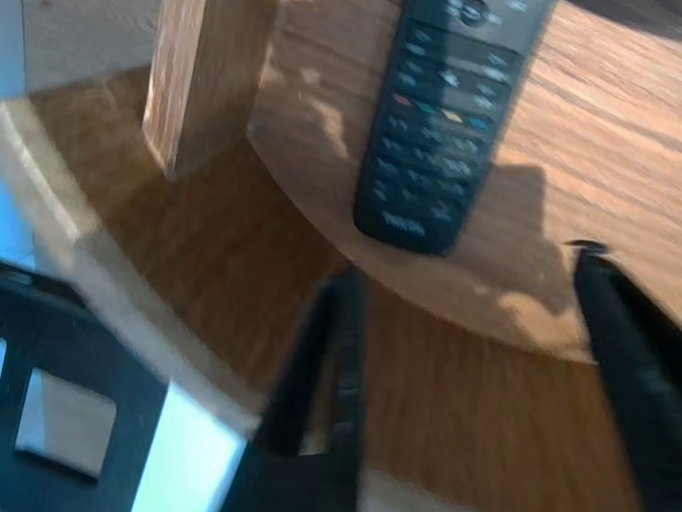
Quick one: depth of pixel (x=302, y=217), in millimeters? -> It's about 246mm away.
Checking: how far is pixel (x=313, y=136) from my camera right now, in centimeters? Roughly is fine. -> The depth is 24cm.
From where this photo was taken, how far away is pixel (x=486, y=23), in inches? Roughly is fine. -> Approximately 7in.
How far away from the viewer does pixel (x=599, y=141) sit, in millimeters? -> Roughly 205mm from the viewpoint.
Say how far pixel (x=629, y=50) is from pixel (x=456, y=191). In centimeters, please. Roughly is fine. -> ~8cm
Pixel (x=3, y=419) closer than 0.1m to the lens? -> No.
